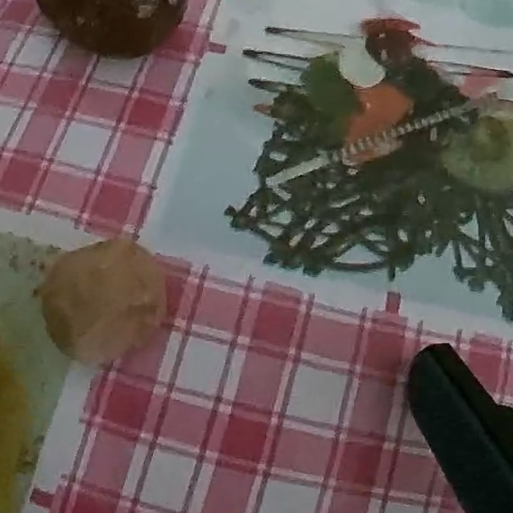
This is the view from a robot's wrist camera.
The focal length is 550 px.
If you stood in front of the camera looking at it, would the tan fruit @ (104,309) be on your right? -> yes
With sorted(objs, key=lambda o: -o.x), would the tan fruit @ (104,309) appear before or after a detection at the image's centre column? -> after
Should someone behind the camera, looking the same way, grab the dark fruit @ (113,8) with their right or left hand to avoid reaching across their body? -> left
